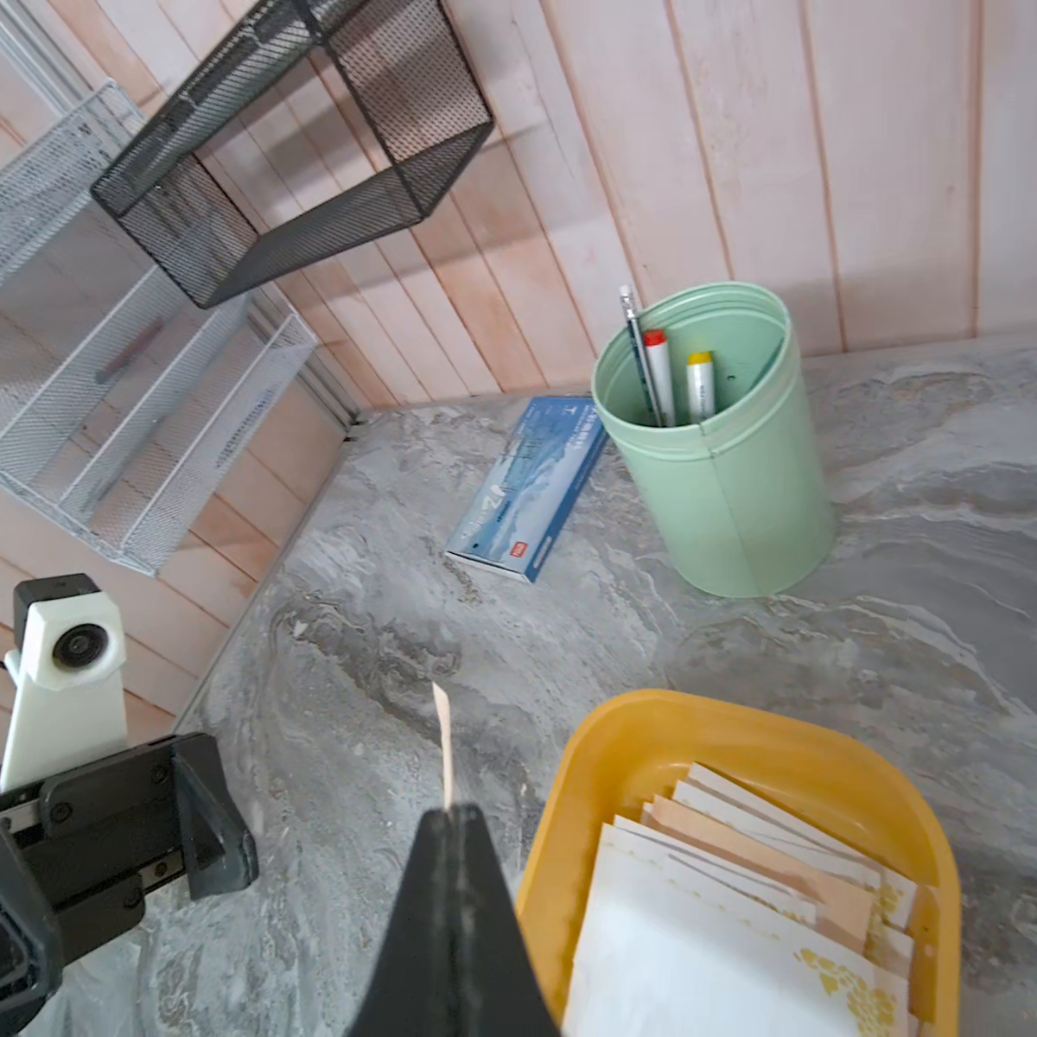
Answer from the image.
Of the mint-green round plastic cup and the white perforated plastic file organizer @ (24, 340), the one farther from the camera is the white perforated plastic file organizer.
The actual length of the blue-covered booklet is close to 189 millimeters.
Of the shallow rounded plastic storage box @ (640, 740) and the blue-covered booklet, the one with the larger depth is the blue-covered booklet.
